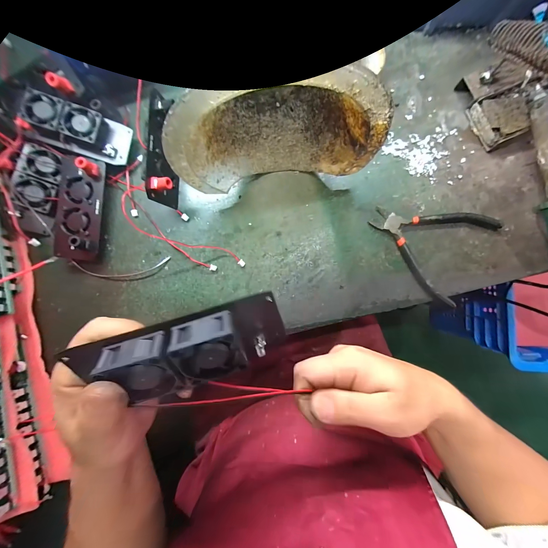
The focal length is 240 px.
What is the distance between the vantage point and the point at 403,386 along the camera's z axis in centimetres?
18.9

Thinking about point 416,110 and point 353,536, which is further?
point 416,110

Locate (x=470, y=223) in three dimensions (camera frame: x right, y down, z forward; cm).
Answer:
(25.4, -6.6, 30.5)

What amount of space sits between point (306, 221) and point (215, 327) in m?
0.227

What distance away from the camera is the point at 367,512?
0.183m

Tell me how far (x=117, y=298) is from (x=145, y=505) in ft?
0.814

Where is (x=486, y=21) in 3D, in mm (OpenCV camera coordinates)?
(293, -348, 325)

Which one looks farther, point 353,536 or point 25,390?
point 25,390

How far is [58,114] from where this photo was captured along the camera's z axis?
0.313 m

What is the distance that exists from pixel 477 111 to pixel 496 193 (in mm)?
111

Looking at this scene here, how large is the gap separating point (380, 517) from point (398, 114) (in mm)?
451

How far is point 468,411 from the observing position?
0.694ft

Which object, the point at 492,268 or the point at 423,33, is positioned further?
the point at 423,33

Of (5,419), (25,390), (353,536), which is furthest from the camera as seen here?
(25,390)

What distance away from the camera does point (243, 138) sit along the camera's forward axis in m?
0.312

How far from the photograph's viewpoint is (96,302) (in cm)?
34.0

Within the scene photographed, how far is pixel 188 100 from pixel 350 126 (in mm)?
168

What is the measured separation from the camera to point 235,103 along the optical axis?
0.291 metres

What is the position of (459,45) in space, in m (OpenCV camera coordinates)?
(0.264, -0.325, 0.336)

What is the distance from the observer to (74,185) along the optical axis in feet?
1.110

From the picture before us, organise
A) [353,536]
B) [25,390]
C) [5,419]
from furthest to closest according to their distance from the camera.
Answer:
[25,390] > [5,419] > [353,536]

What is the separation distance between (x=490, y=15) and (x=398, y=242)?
33.5cm

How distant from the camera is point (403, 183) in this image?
0.322 meters
